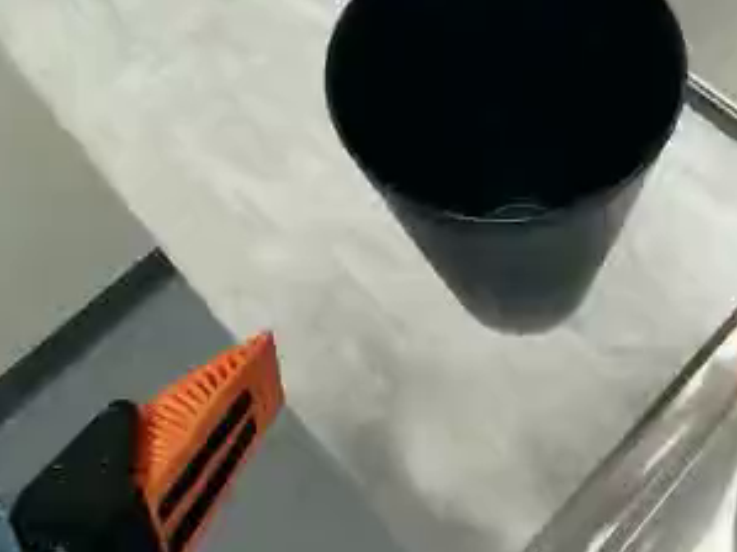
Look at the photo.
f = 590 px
the surface at (297, 439)/the surface at (691, 449) farther from lens: The surface at (297, 439).
front-most of the surface at (735, 449), the surface at (52, 385): The surface at (735, 449).
the surface at (560, 447) z-depth: 10.2 inches.
